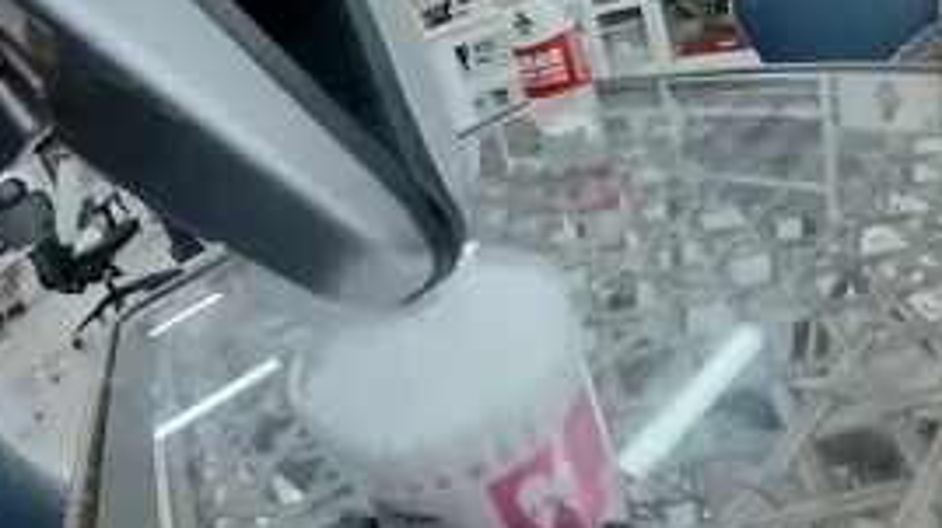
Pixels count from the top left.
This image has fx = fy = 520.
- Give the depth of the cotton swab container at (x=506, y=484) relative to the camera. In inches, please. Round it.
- around 3 in
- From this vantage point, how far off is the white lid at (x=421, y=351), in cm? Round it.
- around 9 cm
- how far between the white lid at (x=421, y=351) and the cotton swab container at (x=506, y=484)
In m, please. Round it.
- around 0.03 m
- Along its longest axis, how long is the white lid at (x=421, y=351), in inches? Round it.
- around 2 in
